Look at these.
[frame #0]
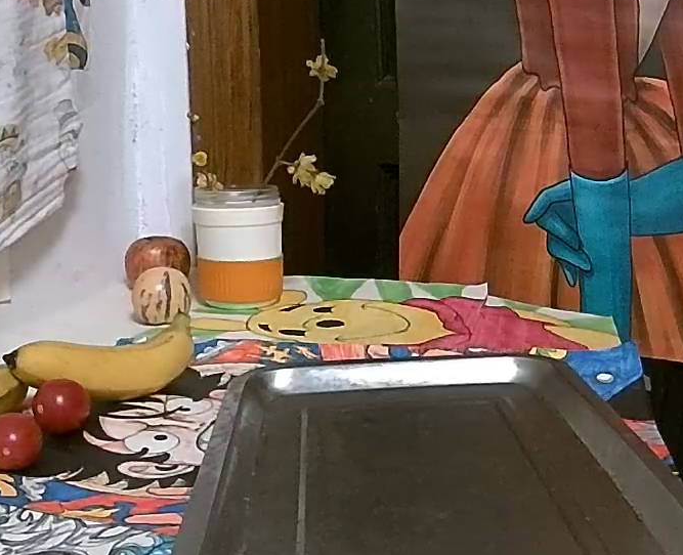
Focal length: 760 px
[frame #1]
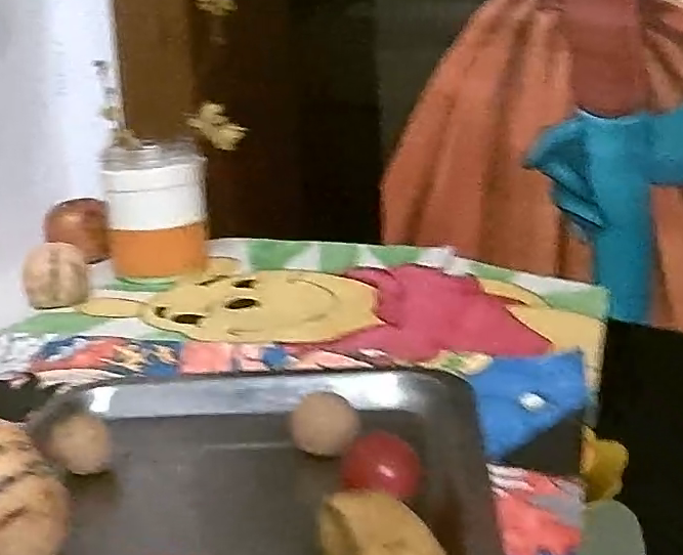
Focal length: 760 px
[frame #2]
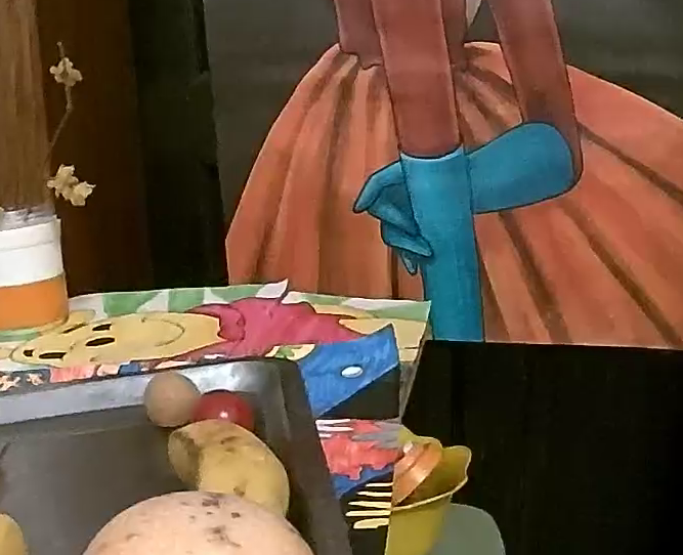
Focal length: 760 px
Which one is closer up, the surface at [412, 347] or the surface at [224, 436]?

the surface at [224, 436]

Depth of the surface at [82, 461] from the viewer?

about 32.3 centimeters

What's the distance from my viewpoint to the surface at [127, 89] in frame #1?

about 68.4 centimeters

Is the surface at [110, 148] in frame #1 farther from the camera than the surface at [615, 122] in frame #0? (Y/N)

N

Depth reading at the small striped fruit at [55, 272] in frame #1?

about 53.6 centimeters

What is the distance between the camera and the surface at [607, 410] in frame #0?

about 37.9 centimeters

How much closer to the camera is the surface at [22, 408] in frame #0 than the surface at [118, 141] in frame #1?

21.6 centimeters

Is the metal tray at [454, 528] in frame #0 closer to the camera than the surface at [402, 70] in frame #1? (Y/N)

Y

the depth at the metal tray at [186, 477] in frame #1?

about 29.9 centimeters

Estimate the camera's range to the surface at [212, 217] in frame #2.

about 93.4 centimeters

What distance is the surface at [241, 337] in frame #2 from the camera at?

about 56.2 centimeters

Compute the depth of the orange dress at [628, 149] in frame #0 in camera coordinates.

about 90.1 centimeters

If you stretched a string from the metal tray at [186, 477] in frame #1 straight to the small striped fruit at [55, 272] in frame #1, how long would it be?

about 29.2 centimeters

